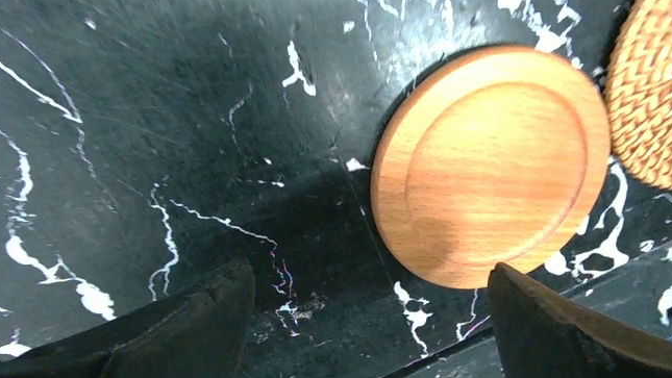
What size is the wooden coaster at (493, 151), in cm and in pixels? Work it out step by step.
Real size ≈ 8.9 cm
Edges: (412, 272), (565, 61)
Apparent size = sqrt((565 - 412)^2 + (272 - 61)^2) = 261 px
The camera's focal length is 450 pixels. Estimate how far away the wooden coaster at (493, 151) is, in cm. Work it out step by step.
Distance from the camera = focal length * real size / apparent size = 450 * 8.9 / 261 = 15.3 cm
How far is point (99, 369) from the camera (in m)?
0.068
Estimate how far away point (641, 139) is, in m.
0.166
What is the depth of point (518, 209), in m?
0.167
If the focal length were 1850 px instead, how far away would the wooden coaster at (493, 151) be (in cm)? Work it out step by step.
Distance from the camera = focal length * real size / apparent size = 1850 * 8.9 / 261 = 63.1 cm
